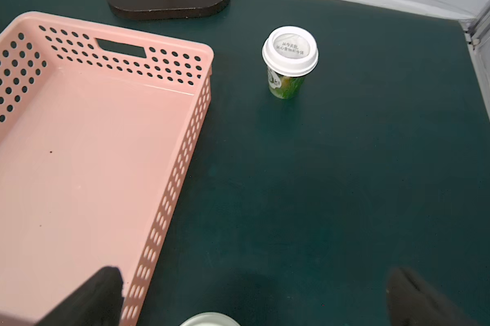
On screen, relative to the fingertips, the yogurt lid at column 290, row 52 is higher.
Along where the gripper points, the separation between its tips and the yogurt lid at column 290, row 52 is 30 centimeters.
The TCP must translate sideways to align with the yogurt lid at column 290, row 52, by 5 centimeters to the right.
